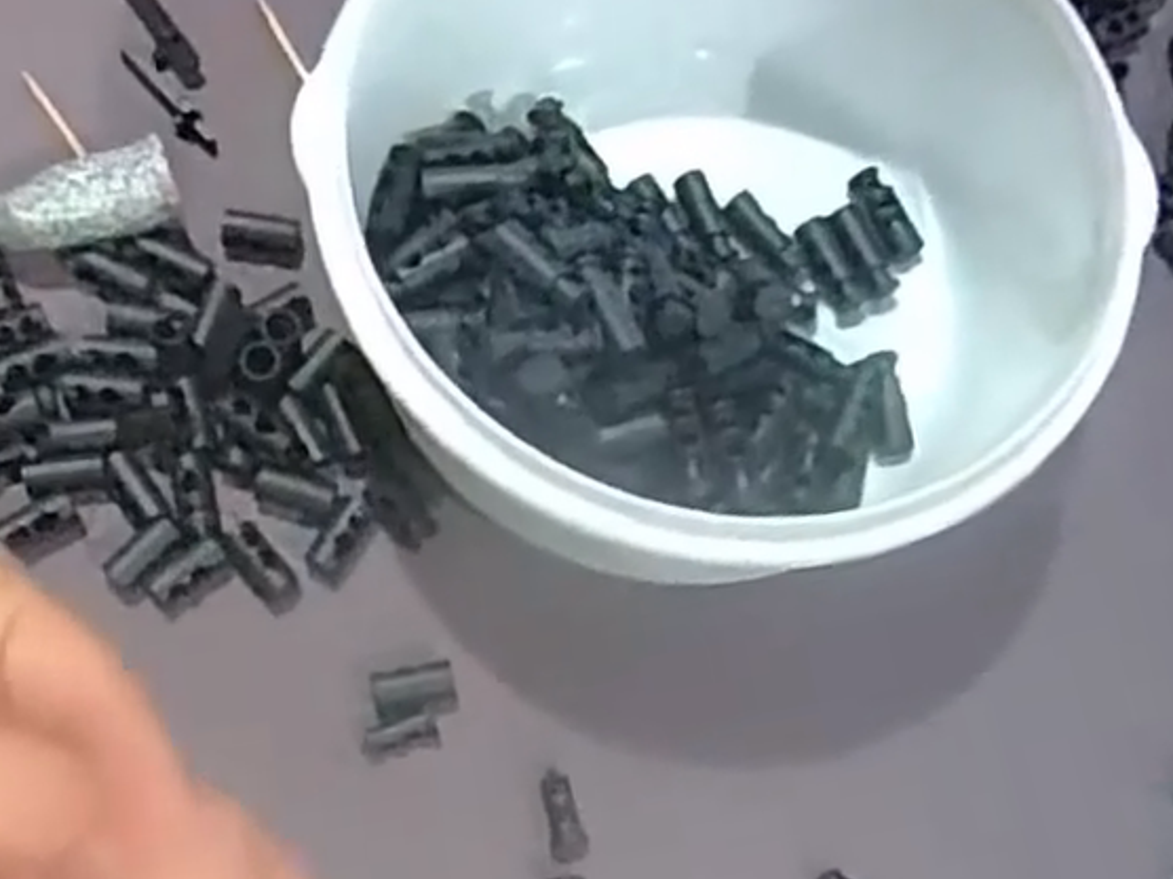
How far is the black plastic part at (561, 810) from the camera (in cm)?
31.6
